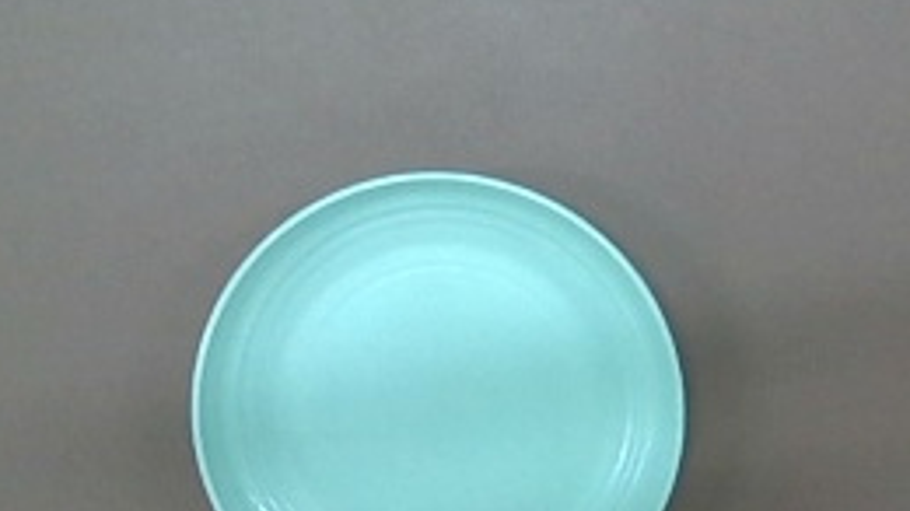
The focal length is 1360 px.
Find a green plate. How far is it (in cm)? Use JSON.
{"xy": [442, 397], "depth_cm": 56.8}
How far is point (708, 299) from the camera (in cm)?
57.0
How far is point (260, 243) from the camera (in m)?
0.559
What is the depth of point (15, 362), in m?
0.563
